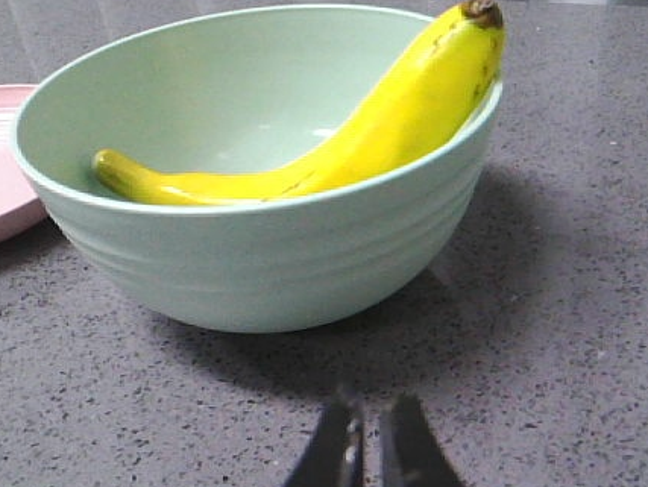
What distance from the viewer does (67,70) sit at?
33.9 centimetres

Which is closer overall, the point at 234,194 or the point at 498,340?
the point at 498,340

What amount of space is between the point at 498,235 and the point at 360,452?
283 millimetres

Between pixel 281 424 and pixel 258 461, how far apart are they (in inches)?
0.70

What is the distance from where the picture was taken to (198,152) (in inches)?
15.37

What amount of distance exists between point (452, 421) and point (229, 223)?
4.42 inches

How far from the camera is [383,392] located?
0.935 feet

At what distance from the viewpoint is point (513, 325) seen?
309mm

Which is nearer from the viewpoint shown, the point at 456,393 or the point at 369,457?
the point at 369,457

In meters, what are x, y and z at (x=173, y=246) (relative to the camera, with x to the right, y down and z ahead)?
(-0.048, 0.001, 0.239)

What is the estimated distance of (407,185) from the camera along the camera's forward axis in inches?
9.35

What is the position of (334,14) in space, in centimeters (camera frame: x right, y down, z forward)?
(0.5, -11.5, 37.4)

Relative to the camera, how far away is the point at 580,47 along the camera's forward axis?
55.2 cm

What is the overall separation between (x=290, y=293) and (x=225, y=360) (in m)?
0.07

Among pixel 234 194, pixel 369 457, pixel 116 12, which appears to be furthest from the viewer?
pixel 116 12

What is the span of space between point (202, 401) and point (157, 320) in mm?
59

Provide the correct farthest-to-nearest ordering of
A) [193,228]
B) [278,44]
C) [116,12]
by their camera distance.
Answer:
1. [116,12]
2. [278,44]
3. [193,228]

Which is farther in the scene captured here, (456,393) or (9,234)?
(9,234)

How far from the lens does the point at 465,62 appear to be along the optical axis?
279 mm

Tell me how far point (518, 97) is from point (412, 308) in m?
0.23

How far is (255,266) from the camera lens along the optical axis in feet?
0.80

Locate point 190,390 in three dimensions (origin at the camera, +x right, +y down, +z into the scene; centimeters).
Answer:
(-5.3, 5.8, 29.7)

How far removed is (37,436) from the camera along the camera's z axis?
28.6 cm
